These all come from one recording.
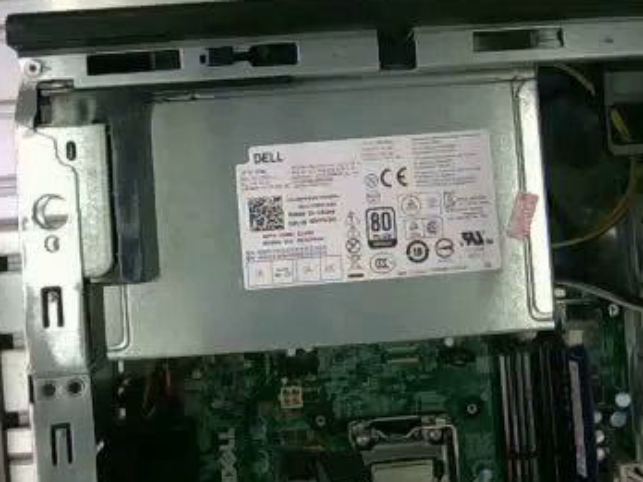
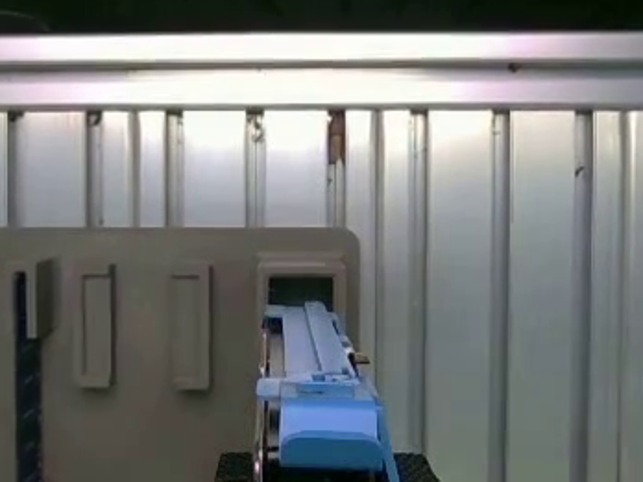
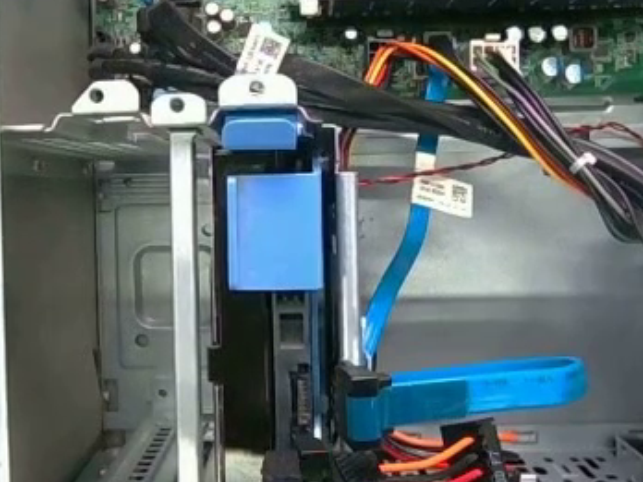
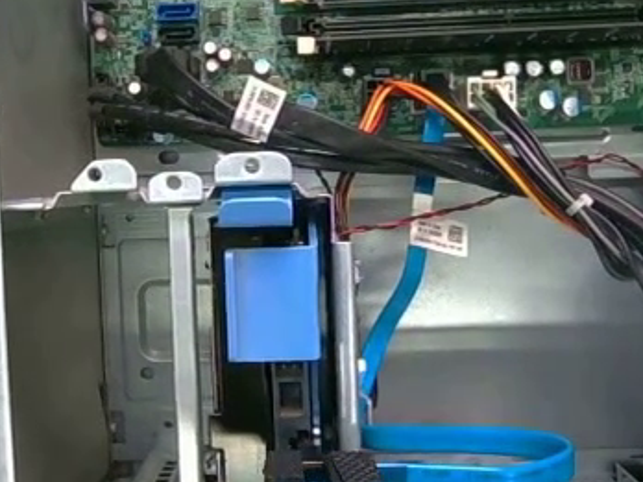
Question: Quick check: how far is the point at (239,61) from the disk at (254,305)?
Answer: Roughly 16.0 cm in a straight line.

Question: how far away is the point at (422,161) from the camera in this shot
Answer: 25.2 cm or so.

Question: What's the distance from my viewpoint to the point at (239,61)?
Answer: It's roughly 30.0 cm from the lens.

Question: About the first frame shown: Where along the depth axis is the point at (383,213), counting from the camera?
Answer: 22.2 cm, roughly.

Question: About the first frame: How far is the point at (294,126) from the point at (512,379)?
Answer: It's about 20.7 cm.

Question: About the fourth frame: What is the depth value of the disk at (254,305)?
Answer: Maybe 16.9 cm.

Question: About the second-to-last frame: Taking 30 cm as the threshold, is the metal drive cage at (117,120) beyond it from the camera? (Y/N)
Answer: N

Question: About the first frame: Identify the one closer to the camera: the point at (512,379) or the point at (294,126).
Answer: That's the point at (294,126).

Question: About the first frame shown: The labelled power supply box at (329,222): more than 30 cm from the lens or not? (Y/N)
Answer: N

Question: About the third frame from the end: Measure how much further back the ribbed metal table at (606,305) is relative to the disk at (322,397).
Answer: Roughly 21.9 cm farther from the camera.

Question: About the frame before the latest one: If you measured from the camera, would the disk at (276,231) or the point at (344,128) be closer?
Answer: The nearer one is the disk at (276,231).

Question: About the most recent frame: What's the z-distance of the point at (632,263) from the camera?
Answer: Around 24.7 cm.

